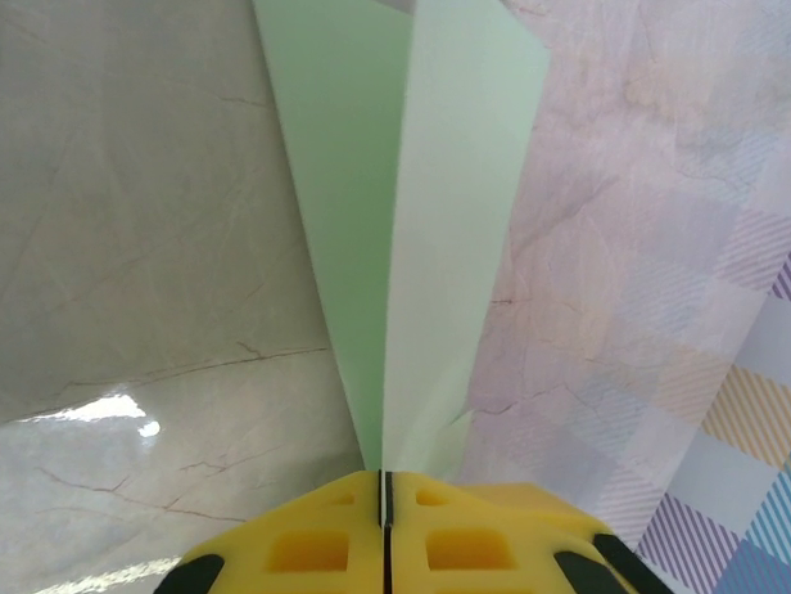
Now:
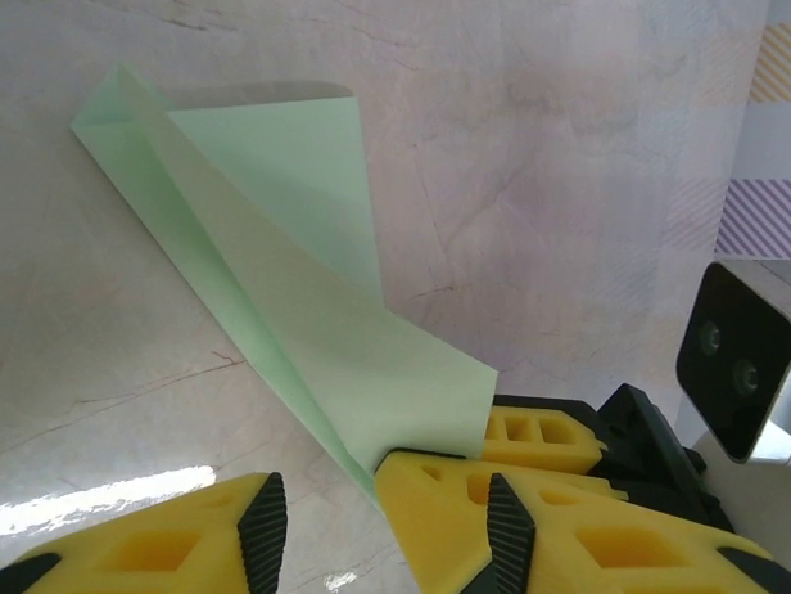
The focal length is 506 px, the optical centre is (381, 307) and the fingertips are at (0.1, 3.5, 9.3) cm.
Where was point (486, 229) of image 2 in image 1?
[560, 241]
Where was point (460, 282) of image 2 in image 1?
[520, 296]
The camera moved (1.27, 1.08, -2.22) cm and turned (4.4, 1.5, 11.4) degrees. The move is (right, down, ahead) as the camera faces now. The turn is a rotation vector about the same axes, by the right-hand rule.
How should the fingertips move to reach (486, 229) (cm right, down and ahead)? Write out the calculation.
Match in image 1: (560, 241)
Lens distortion: small
Without the rotation = (560, 241) rotated by (-4.4, -1.5, -11.4) degrees = (531, 248)
Shift in x = 531 - 486 = 45 px
Pixels from centre = 531 - 381 = 150 px
Depth = (focal length * move right - pixels from centre * move ahead) / shift = (506 * 1.27 - 150 * (-2.22)) / 45 = (642.62 - (-333)) / 45 = 975.62 / 45 = 21.7 cm
Right of the camera = (x - centre x) * depth / focal length = (486 - 381) * 21.7 / 506 = 4.5 cm
Down from the camera = (y - centre y) * depth / focal length = (229 - 307) * 21.7 / 506 = -3.3 cm
Offset = (right, down, depth) - fingertips = (4.5, -3.3, 21.7) - (0.1, 3.5, 9.3) = (4.4, -6.8, 12.4) cm
Would the fingertips close on that exact spot? no
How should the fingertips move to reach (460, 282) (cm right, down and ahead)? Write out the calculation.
Match in image 1: (520, 296)
Lens distortion: small
Without the rotation = (520, 296) rotated by (-4.4, -1.5, -11.4) degrees = (505, 309)
Shift in x = 505 - 460 = 45 px
Pixels from centre = 505 - 381 = 124 px
Depth = (focal length * move right - pixels from centre * move ahead) / shift = (506 * 1.27 - 124 * (-2.22)) / 45 = (642.62 - (-275.28)) / 45 = 917.9 / 45 = 20.4 cm
Right of the camera = (x - centre x) * depth / focal length = (460 - 381) * 20.4 / 506 = 3.2 cm
Down from the camera = (y - centre y) * depth / focal length = (282 - 307) * 20.4 / 506 = -1.0 cm
Offset = (right, down, depth) - fingertips = (3.2, -1.0, 20.4) - (0.1, 3.5, 9.3) = (3.1, -4.5, 11.1) cm
Would the fingertips close on that exact spot? no
